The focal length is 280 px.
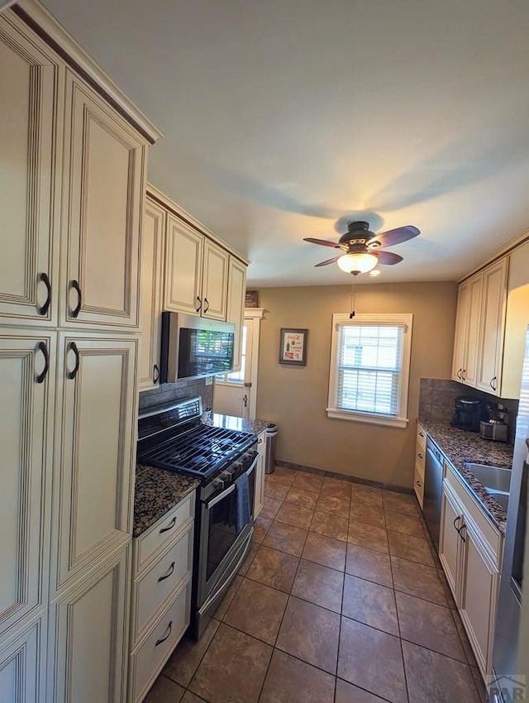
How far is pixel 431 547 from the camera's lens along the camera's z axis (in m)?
2.40

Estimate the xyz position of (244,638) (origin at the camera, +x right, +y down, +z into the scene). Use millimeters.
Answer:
(-116, 1643, 1596)

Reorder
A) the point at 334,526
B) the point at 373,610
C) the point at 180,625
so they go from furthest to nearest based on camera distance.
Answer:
the point at 334,526 → the point at 373,610 → the point at 180,625

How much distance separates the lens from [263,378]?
396 centimetres

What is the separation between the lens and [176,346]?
1634mm

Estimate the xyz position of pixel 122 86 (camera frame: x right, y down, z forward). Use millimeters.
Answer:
(-461, -861, 906)

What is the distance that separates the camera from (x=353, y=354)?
3.54m

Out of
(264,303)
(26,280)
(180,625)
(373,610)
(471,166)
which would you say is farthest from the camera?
(264,303)

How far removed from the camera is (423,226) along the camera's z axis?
5.87ft

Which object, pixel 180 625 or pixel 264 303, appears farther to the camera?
pixel 264 303

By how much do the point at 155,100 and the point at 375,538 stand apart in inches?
129

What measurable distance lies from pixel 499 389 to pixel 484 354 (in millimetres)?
388

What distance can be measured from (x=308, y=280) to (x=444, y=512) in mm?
2609

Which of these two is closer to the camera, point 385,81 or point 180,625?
point 385,81

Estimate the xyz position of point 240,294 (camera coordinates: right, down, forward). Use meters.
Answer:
(-0.23, -0.53, 2.58)

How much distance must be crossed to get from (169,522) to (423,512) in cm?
258

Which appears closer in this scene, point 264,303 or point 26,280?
point 26,280

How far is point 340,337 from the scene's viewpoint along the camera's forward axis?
3.58m

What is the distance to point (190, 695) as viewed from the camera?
133 centimetres

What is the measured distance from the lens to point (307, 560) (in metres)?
2.21

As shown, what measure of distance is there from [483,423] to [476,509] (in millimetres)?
1287

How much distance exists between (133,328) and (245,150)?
2.83 feet

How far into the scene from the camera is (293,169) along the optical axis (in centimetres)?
126
